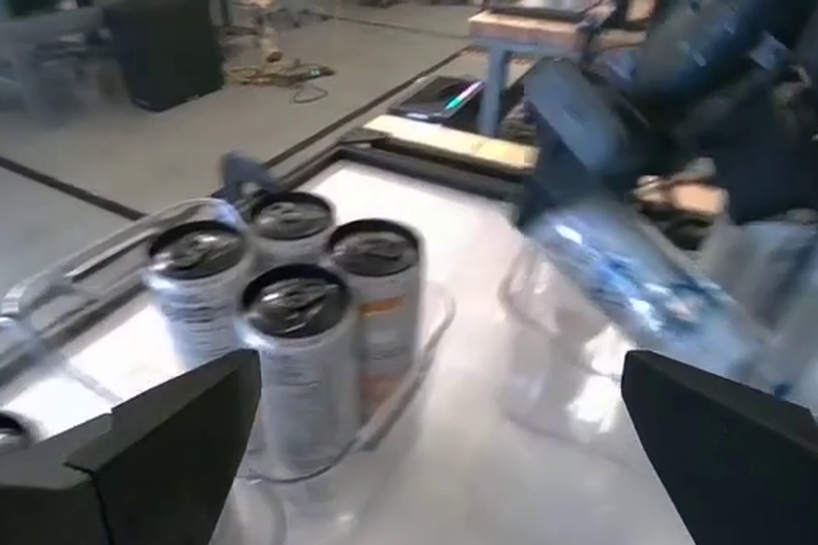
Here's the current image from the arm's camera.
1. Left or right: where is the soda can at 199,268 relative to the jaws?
Left
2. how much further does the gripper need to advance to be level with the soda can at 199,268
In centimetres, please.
Around 15.8 centimetres
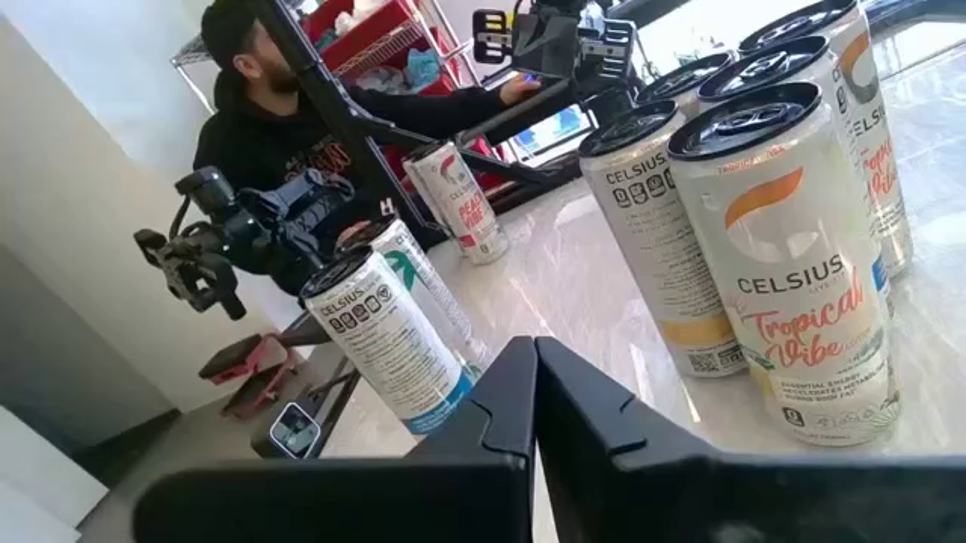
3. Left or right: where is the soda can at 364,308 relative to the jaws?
Left
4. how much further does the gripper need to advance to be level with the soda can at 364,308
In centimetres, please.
Around 17.9 centimetres
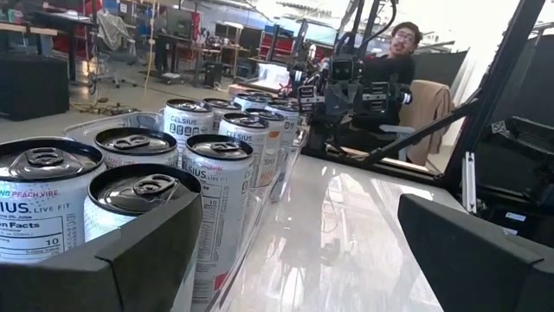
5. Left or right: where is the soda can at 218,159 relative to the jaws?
Left
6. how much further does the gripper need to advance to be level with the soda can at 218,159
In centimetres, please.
Around 9.9 centimetres
